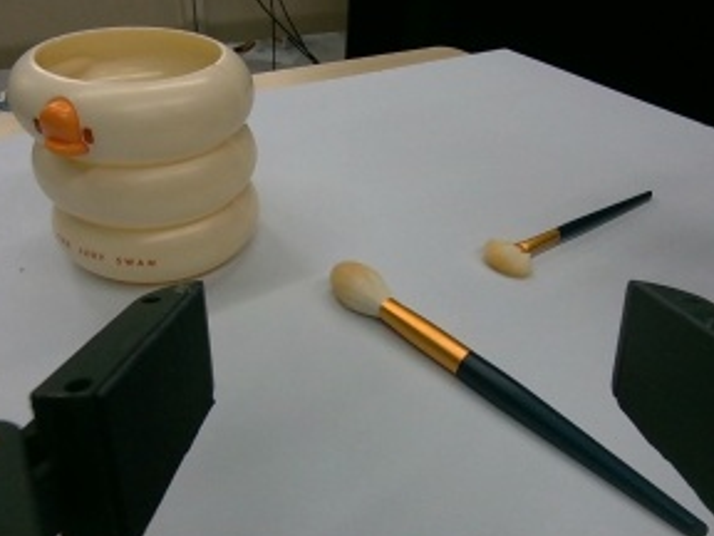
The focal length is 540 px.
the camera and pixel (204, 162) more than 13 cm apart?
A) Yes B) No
A
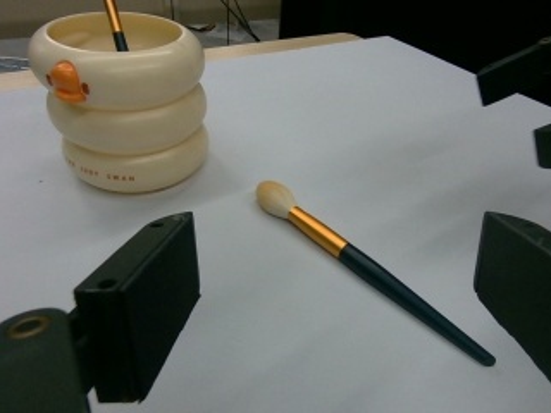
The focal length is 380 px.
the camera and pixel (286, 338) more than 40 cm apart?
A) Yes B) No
B
